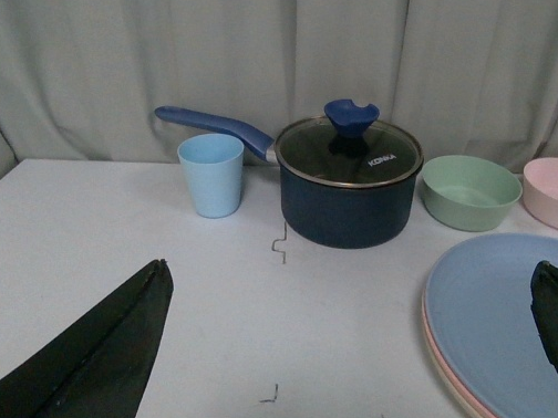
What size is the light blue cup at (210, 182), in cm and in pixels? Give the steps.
Physical span ≈ 10.3 cm
Edges: (210, 134), (210, 217)
Span in the image = 217 - 134 = 83 px
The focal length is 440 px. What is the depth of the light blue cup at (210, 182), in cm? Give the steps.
Depth = focal length · physical span / span in the image = 440 · 10.3 / 83 = 54.6 cm
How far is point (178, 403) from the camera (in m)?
0.337
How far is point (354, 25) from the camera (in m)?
0.517
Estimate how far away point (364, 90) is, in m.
0.569
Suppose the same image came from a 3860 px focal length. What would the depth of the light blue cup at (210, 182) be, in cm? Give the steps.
Depth = focal length · physical span / span in the image = 3860 · 10.3 / 83 = 479.0 cm
